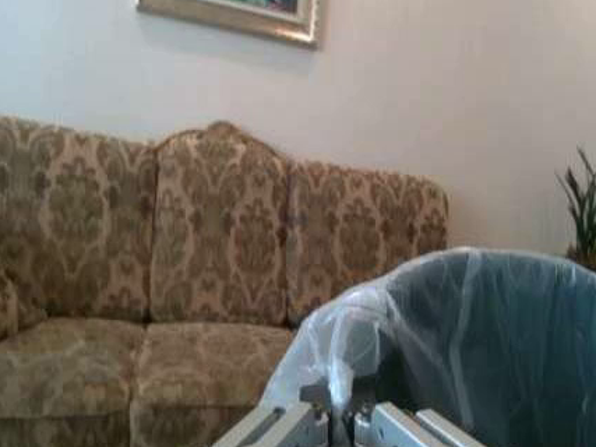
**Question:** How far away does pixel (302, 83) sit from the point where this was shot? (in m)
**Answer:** 2.179

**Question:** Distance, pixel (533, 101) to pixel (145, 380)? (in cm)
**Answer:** 231.5

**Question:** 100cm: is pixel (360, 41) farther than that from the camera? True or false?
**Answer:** true

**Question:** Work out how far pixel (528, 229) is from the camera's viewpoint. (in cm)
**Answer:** 255.4

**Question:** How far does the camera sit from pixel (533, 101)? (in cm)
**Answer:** 251.9

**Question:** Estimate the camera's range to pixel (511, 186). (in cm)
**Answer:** 251.1

